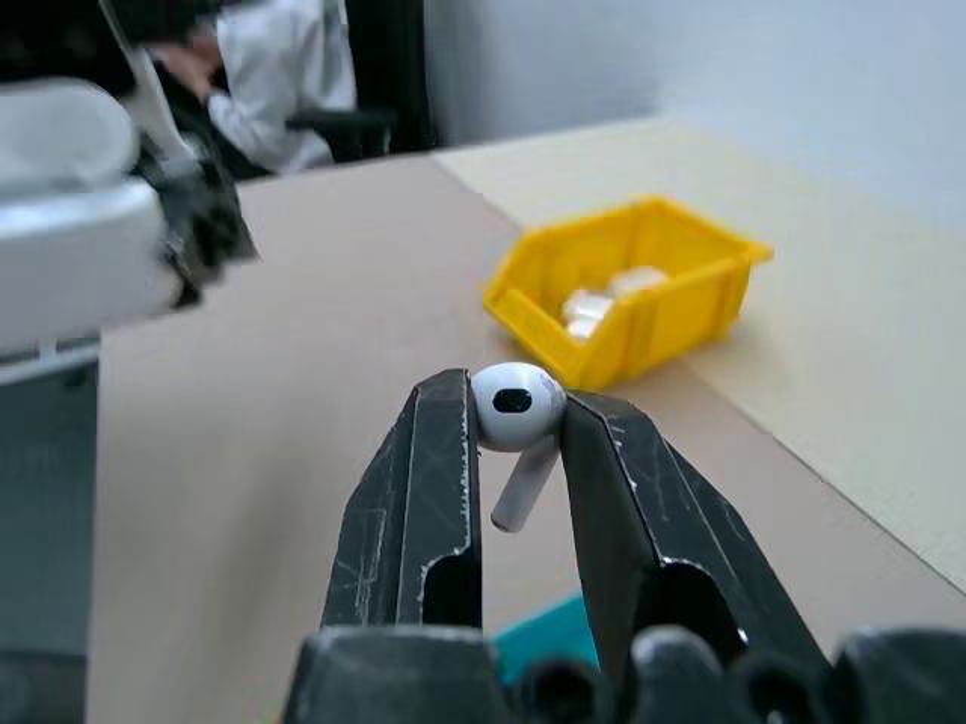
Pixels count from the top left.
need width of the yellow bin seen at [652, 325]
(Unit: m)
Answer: 0.183 m
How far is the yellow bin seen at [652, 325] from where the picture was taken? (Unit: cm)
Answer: 37.6 cm
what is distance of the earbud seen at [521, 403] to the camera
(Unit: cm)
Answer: 9.7 cm
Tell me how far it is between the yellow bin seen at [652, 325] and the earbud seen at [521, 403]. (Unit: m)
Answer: 0.300 m
